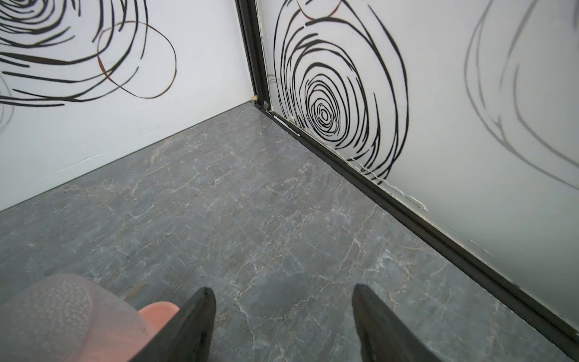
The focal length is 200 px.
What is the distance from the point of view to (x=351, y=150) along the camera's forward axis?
0.353 meters

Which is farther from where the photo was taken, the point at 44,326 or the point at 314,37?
the point at 314,37

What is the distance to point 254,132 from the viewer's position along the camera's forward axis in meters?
0.392

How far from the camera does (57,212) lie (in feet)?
1.039

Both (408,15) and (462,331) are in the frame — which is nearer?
(462,331)

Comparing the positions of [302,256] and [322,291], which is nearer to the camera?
[322,291]

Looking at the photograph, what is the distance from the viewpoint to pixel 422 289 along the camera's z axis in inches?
7.45

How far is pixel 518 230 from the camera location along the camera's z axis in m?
0.197

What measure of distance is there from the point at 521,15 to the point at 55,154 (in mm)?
627

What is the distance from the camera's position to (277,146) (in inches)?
13.98

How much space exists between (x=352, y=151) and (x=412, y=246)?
17.5 cm

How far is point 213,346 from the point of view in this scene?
181 mm

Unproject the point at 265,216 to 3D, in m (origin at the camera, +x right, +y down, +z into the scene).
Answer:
(-0.023, 0.045, 0.263)

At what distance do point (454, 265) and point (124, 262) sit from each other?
1.193 ft

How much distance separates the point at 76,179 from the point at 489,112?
0.588m

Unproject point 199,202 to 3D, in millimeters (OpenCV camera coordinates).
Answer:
(-120, 31, 293)

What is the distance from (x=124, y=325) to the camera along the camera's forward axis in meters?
0.135
